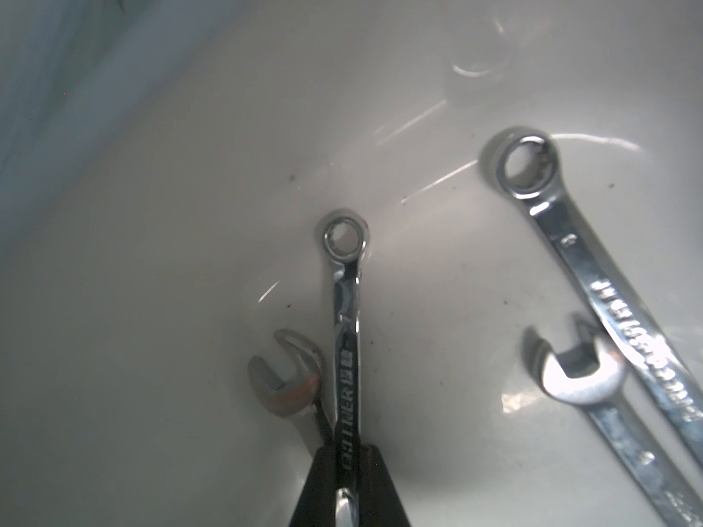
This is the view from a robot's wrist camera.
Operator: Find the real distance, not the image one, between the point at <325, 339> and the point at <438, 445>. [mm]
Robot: Best guess: 46 millimetres.
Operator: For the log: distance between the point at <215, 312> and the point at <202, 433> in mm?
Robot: Around 47 millimetres, point to point.
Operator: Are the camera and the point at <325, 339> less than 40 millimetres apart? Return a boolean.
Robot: False
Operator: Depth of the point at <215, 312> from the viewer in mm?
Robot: 101 millimetres, roughly.
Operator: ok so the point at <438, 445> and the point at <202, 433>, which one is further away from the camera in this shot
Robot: The point at <202, 433> is the more distant one.
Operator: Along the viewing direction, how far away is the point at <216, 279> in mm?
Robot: Looks like 99 millimetres.
